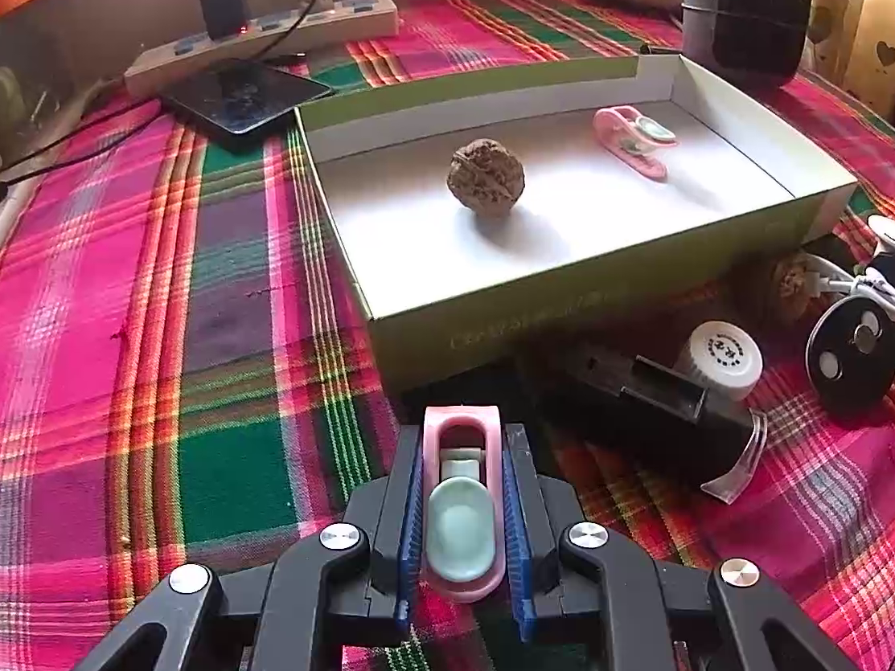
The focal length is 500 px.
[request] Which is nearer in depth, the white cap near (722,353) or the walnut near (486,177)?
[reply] The white cap
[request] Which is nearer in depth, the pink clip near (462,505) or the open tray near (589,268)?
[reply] The pink clip
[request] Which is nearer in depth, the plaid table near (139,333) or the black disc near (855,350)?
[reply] The black disc
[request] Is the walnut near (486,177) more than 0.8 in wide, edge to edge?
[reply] Yes
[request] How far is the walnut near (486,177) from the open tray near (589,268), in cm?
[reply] 6.8 cm
